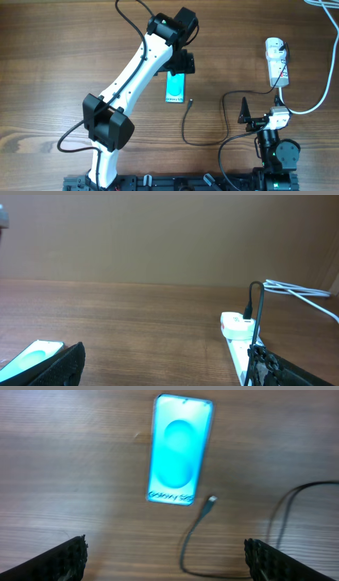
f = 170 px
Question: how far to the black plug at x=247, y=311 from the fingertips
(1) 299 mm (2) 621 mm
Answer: (1) 299 mm

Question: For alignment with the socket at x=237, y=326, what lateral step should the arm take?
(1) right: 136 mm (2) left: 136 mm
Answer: (1) right: 136 mm

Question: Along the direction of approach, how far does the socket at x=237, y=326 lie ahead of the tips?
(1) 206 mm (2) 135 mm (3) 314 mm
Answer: (1) 206 mm

